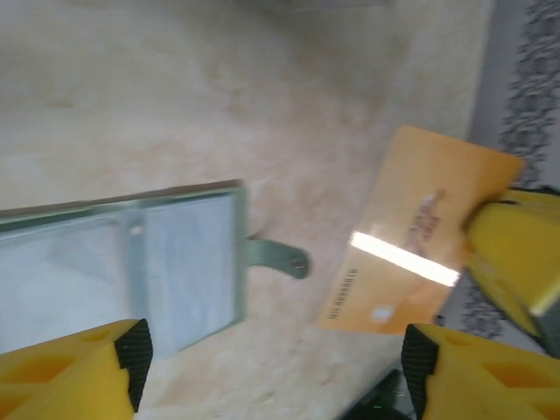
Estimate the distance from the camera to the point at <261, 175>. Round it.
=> I'd say 10 inches.
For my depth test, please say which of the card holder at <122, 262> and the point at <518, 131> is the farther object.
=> The point at <518, 131> is deeper.
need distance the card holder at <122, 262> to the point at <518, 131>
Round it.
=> My estimate is 26 inches.
